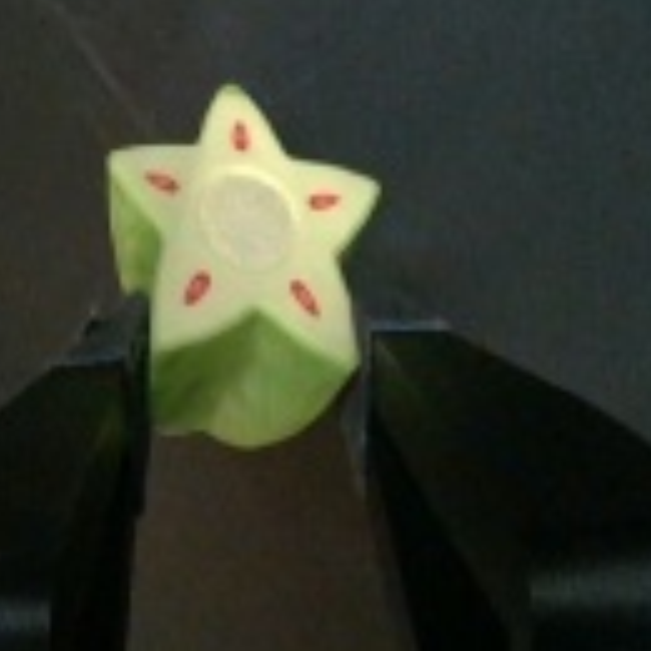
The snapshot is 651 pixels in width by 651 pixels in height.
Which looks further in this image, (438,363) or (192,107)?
(192,107)

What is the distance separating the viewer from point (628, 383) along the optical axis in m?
0.198

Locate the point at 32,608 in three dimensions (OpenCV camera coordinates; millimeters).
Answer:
(-26, 19, 70)

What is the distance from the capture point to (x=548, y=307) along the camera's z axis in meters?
0.197

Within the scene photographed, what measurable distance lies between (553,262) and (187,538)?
0.113 meters

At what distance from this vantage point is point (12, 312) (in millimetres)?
218

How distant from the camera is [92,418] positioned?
0.096 m

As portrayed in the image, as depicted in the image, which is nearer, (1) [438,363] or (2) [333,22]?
(1) [438,363]

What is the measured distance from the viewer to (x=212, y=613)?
9.08 inches

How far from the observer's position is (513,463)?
8.8cm

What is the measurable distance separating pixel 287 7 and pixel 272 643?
13.2 cm

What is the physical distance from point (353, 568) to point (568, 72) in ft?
0.361

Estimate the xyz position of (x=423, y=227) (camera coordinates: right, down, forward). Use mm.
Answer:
(23, -18, 198)

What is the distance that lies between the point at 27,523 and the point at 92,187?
142mm

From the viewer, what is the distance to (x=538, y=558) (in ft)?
0.254

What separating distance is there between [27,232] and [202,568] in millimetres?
88

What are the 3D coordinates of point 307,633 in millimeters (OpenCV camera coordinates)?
(-6, 64, 227)

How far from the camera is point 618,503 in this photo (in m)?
0.082

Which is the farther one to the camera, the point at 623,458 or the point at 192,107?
the point at 192,107

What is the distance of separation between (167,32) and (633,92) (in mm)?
111

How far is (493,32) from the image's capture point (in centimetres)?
18.7
